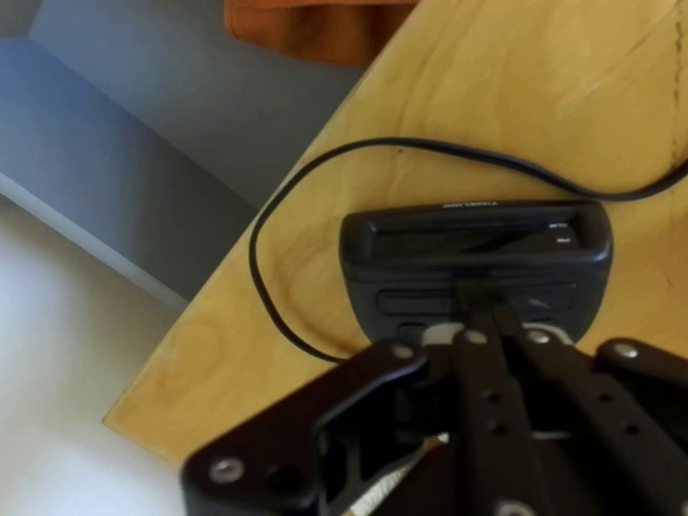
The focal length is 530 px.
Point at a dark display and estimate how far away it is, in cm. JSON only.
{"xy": [473, 241], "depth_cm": 19.7}
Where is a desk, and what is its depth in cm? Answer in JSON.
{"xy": [544, 85], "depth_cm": 19.0}
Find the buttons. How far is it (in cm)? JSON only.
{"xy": [415, 302], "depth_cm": 19.3}
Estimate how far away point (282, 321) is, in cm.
23.9
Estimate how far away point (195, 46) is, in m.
0.417
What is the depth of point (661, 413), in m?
0.112
